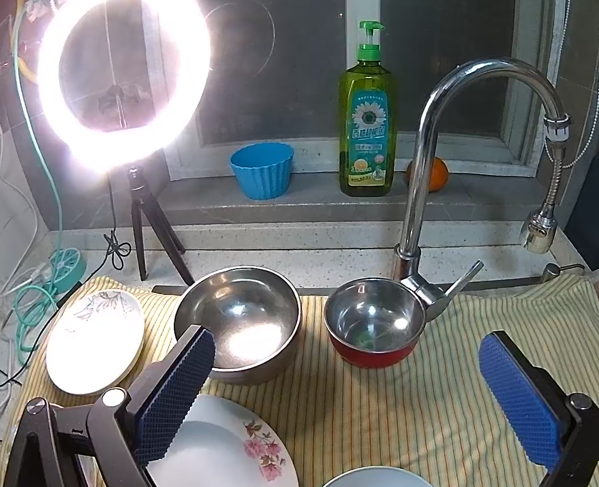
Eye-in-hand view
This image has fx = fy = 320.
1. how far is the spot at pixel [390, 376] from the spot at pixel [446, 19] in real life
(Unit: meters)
roughly 0.585 m
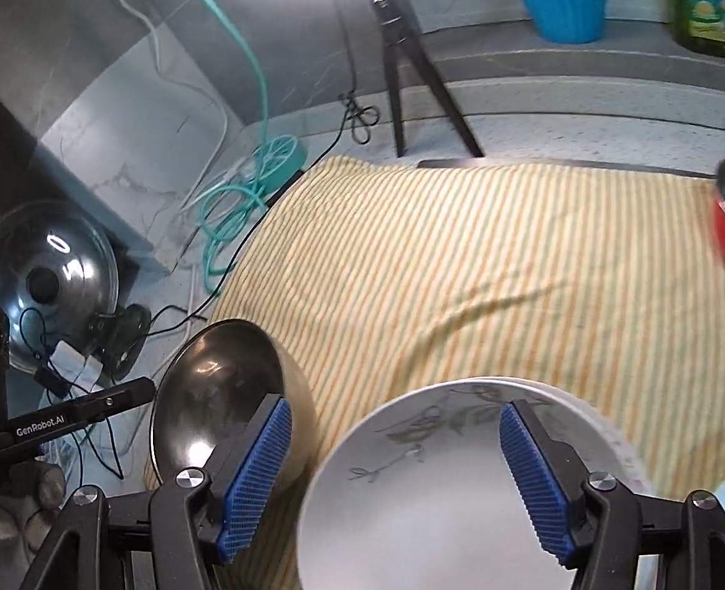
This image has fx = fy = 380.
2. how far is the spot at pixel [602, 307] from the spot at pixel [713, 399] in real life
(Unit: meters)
roughly 0.103 m
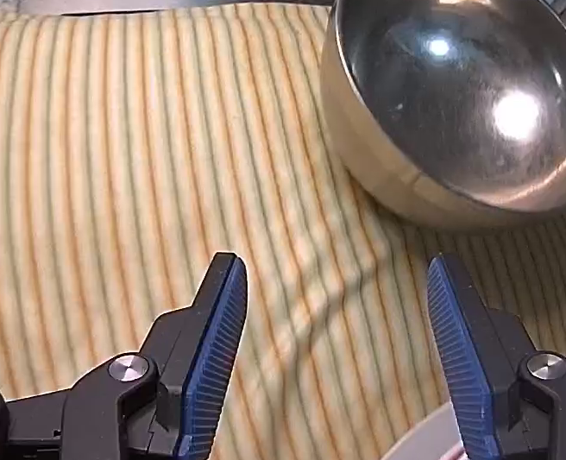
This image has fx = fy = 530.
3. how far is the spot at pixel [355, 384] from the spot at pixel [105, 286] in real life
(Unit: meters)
roughly 0.112 m
